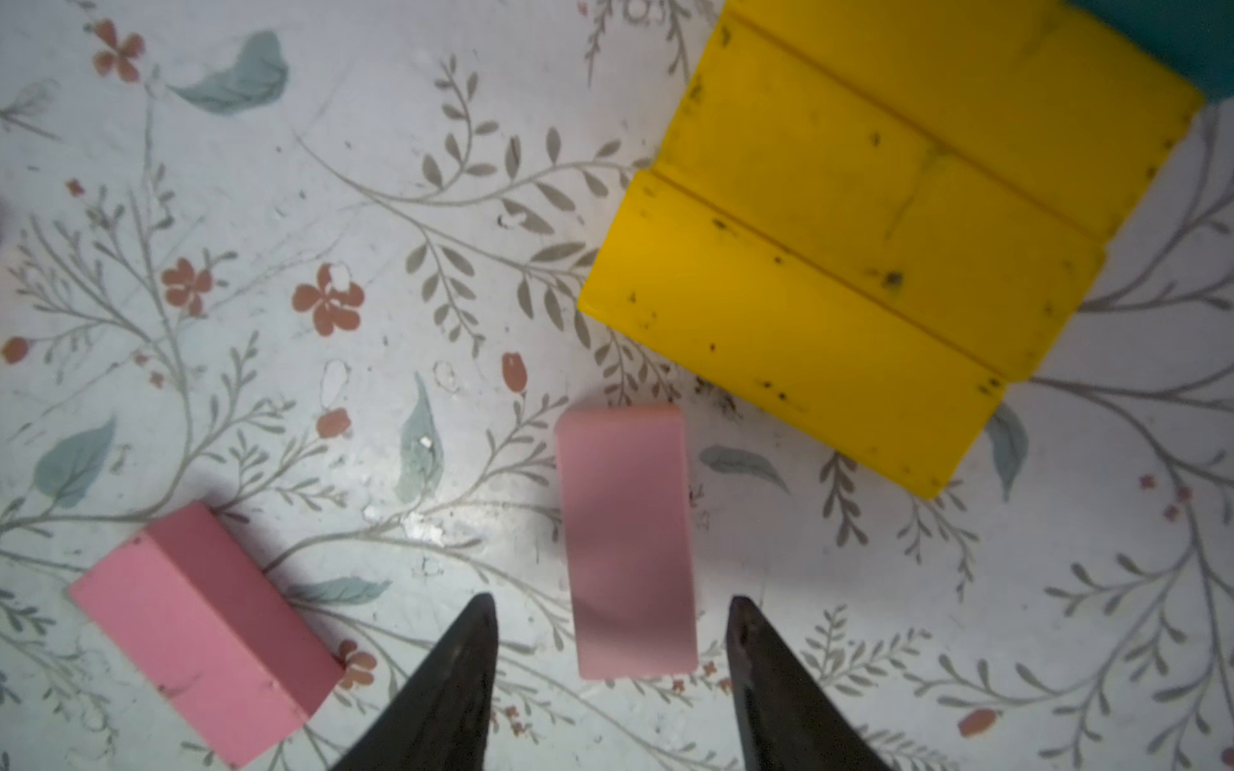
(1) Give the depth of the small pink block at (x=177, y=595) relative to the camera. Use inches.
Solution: About 4.1 in.
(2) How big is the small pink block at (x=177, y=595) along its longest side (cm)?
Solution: About 5.9 cm.
